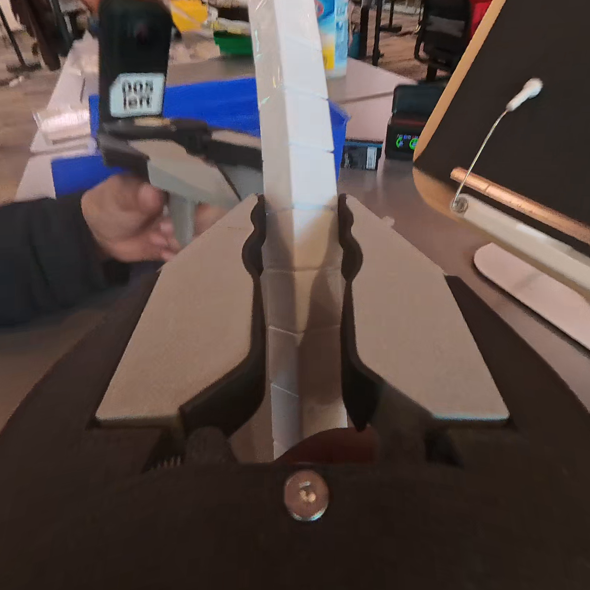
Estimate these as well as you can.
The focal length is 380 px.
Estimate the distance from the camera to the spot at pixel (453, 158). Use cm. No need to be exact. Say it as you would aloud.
Twenty-eight centimetres
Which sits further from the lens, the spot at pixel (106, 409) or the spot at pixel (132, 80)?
The spot at pixel (132, 80)
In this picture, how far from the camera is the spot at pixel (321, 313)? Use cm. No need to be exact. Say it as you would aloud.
Thirteen centimetres
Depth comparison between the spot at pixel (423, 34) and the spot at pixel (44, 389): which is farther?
The spot at pixel (423, 34)
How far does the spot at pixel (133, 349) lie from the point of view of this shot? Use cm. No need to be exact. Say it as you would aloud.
Eight centimetres
